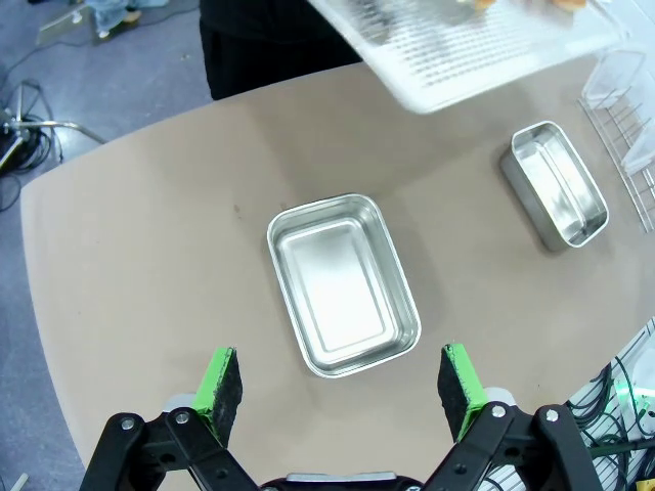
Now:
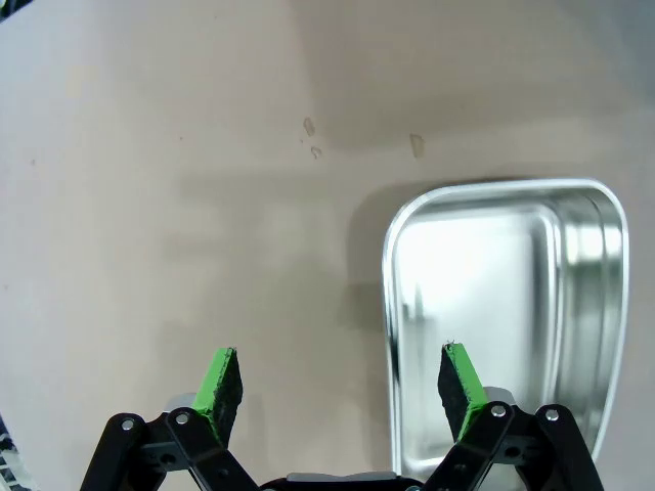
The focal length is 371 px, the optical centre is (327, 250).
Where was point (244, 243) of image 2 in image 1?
[215, 261]
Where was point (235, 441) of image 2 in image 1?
hidden
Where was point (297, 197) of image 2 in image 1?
[236, 237]
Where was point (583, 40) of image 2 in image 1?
[362, 133]
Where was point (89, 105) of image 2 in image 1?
[130, 211]
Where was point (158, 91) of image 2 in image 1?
[166, 202]
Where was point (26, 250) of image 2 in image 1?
[95, 288]
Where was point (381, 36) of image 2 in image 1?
[260, 163]
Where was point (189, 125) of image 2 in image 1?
[184, 215]
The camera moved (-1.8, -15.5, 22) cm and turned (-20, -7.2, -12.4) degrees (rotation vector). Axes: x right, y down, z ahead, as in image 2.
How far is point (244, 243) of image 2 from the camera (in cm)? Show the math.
Same point in image 1: (215, 261)
Lens distortion: small
Corrected for the turn = (215, 261) rotated by (20, 7.2, 12.4) degrees = (274, 109)
Disparity in y = 109 − 243 = -134 px
Pixels from centre = 109 − 250 = -141 px
Depth = (focal length × move down − pixels from centre × move ahead) ÷ disparity = (371 × (-15.5) − (-141) × 22) ÷ (-134) = (-5750.5 − (-3102)) ÷ (-134) = -2648.5 ÷ (-134) = 19.8 cm
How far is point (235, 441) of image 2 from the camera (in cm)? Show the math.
Same point in image 1: hidden, so can't triangulate
Estimated depth ≈ 20.9 cm
